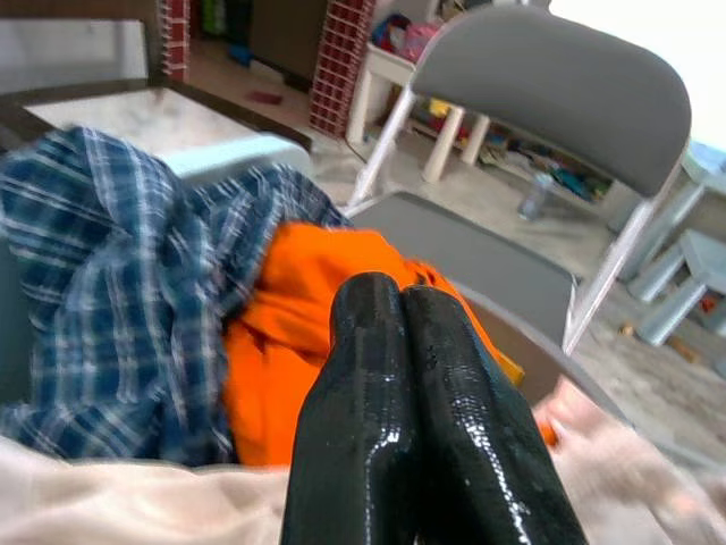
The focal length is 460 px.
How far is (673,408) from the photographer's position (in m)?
1.20

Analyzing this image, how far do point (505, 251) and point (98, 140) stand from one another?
0.71 metres

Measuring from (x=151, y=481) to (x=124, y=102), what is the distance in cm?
86.5

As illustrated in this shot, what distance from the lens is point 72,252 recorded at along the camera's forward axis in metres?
0.21

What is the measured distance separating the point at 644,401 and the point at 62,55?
1559 mm

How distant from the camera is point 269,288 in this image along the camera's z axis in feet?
0.75

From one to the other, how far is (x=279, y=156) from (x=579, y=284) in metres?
0.61

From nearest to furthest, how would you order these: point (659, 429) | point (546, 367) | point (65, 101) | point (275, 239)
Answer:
point (275, 239), point (546, 367), point (65, 101), point (659, 429)

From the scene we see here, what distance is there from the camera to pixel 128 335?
0.17 m

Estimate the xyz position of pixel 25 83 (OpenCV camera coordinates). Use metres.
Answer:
(-0.631, -0.361, 0.846)

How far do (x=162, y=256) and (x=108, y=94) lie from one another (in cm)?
82.2

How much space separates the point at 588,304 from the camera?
0.69 metres

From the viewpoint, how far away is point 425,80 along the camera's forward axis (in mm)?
754

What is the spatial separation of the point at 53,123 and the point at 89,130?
0.67 m

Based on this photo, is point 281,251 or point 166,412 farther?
point 281,251

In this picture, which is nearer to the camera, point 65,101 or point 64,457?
point 64,457

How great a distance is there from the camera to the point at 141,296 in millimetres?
174

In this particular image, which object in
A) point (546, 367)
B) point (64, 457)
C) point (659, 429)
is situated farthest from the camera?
point (659, 429)

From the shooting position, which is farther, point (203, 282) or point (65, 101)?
point (65, 101)

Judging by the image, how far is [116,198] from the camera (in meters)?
0.19

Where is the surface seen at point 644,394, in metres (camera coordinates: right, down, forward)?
(0.760, 0.319, 1.214)

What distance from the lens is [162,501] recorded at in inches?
5.16

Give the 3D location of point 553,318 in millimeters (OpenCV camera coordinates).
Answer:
(277, 62, 660)
